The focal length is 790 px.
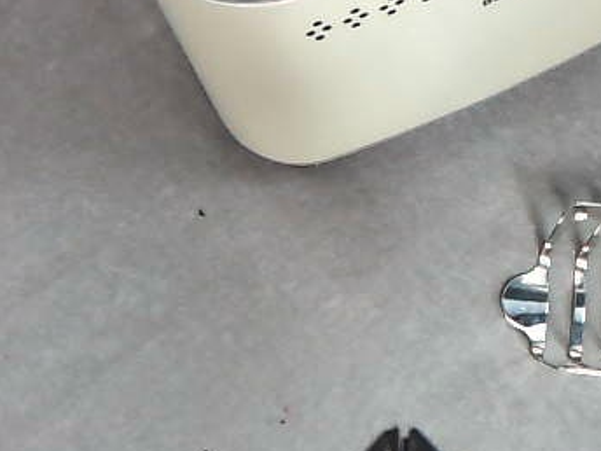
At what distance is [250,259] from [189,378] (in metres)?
0.067

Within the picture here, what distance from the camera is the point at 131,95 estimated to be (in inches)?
17.47

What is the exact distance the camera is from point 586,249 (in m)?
0.397

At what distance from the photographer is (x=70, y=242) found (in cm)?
42.5

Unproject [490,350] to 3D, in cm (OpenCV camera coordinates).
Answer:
(9.5, 6.3, 38.9)

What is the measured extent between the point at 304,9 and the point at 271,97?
0.218 feet

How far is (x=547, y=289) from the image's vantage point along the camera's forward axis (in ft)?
1.290

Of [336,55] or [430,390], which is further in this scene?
[430,390]

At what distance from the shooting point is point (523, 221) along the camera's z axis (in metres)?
0.404

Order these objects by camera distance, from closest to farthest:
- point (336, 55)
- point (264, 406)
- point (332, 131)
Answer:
1. point (336, 55)
2. point (332, 131)
3. point (264, 406)

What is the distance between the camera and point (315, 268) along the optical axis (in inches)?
16.10

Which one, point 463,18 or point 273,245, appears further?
point 273,245

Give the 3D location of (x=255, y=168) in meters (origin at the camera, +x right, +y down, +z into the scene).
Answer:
(-0.023, -0.029, 0.426)

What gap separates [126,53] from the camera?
0.451 metres

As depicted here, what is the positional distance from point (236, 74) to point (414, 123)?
117 mm

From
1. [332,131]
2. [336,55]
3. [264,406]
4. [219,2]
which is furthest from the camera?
[264,406]

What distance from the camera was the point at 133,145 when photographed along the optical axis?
436 mm

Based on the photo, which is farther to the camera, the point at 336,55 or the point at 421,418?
the point at 421,418

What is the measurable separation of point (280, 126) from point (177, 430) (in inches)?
6.21

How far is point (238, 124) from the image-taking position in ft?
1.238

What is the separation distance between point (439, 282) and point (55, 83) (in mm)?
229

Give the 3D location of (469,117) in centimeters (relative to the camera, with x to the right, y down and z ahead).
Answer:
(9.0, -5.8, 42.2)
